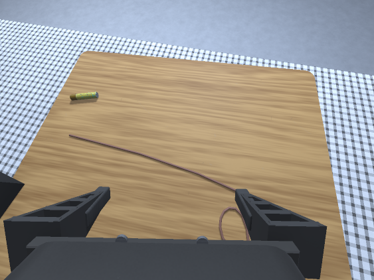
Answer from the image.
The battery at column 84, row 96 sits 11 inches from the camera.
Seen from the wrist camera, the battery at column 84, row 96 sits off the gripper axis vertically, at 3 inches up.
The left/right displacement of the battery at column 84, row 96 relative to the tool tip is 6 inches left.
